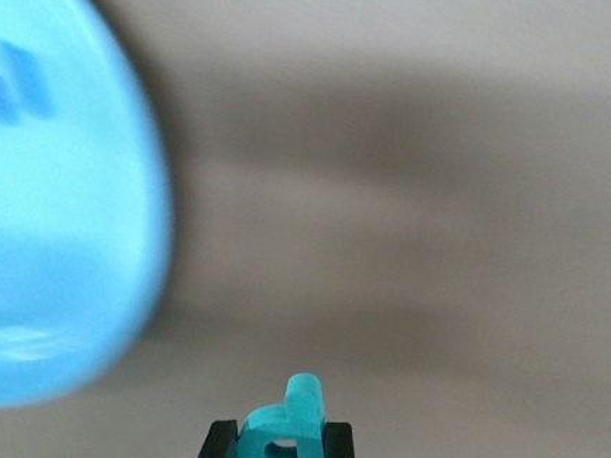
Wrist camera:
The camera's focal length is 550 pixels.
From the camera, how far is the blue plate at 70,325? Around 22.3 cm.
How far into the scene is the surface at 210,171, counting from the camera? Around 20.6 cm.
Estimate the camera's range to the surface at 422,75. Around 18.6 cm.
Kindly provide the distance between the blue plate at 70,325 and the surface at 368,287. Around 12.2 cm.
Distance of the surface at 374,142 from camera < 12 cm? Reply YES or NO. NO.
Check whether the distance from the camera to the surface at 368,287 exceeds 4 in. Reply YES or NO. YES.
